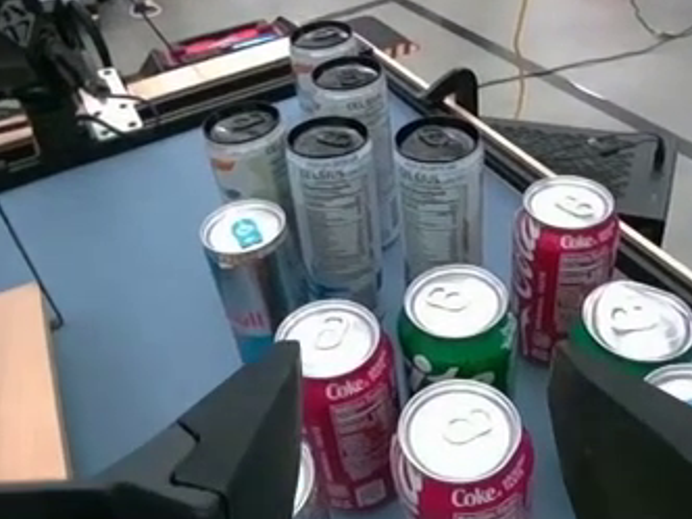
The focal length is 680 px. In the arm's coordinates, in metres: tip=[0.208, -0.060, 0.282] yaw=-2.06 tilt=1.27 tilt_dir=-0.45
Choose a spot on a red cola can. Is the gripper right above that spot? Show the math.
Red cola can: pixel (567, 224)
Where the gripper would land: below the picture
Gap right in the picture ≈ 0.080 m
Gap up in the picture ≈ 0.253 m
Picture right, in the arm's axes = (cos(yaw), sin(yaw)) = (cos(-2.06), sin(-2.06)) = (-0.470, -0.883)
Picture up, in the arm's axes = (-sin(yaw), cos(yaw)) = (0.883, -0.470)
Move = gap right × picture right + gap up × picture up = 0.080 × (-0.470, -0.883) + 0.253 × (0.883, -0.470) = (0.186, -0.190) m
Target = tip + move = (0.208, -0.060) + (0.186, -0.190) = (0.394, -0.250) m
Distance to move = √(0.186² + (-0.190)²) = 0.266 m
Lined up (within 0.02 m)? 0.266 ≥ 0.02, so no
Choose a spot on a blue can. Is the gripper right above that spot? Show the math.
Blue can: pixel (246, 242)
Where the gripper would land: below the picture
Gap right in the picture ≈ -0.109 m
Gap up in the picture ≈ 0.242 m
Picture right, in the arm's axes = (cos(yaw), sin(yaw)) = (cos(-2.06), sin(-2.06)) = (-0.470, -0.883)
Picture up, in the arm's axes = (-sin(yaw), cos(yaw)) = (0.883, -0.470)
Move = gap right × picture right + gap up × picture up = -0.109 × (-0.470, -0.883) + 0.242 × (0.883, -0.470) = (0.265, -0.017) m
Target = tip + move = (0.208, -0.060) + (0.265, -0.017) = (0.473, -0.077) m
Distance to move = √(0.265² + (-0.017)²) = 0.266 m
Lined up (within 0.02 m)? 0.266 ≥ 0.02, so no
